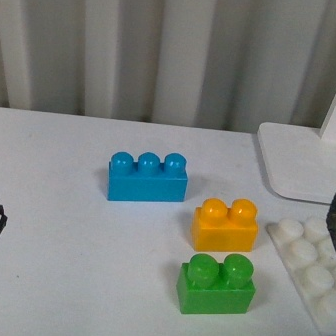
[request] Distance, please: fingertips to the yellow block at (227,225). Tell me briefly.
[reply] 350 mm from the fingertips.
